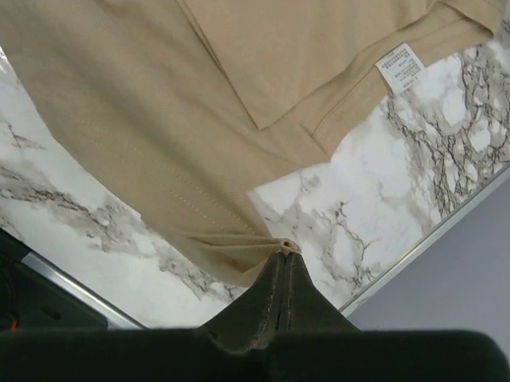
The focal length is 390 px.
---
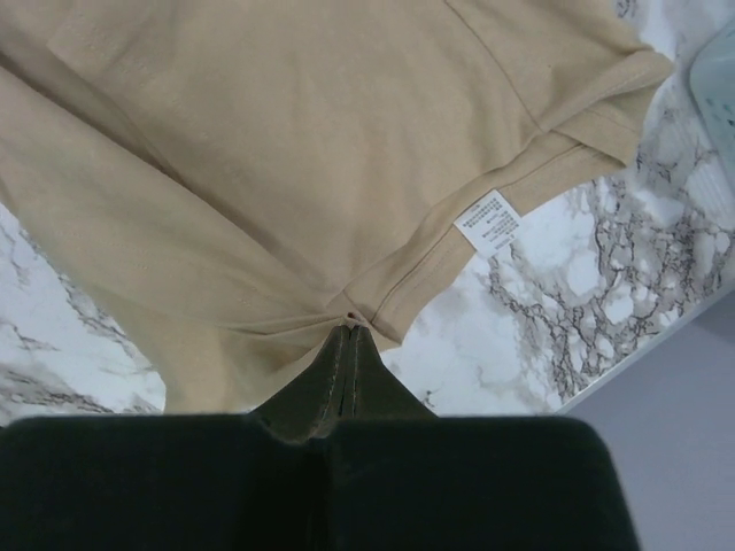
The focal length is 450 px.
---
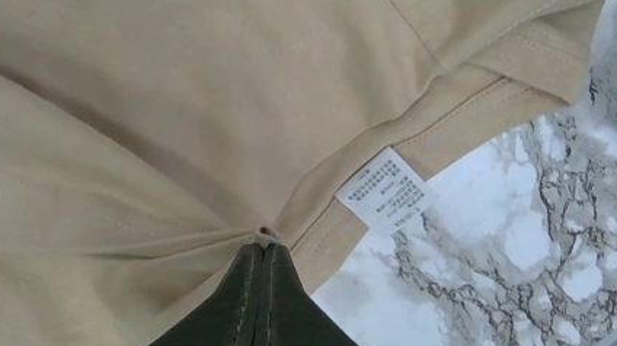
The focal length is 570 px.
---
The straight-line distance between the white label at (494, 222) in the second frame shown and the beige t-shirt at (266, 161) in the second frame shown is 13 cm.
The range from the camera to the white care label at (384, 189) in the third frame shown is 24 cm.
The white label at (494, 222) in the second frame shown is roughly 3 cm across.
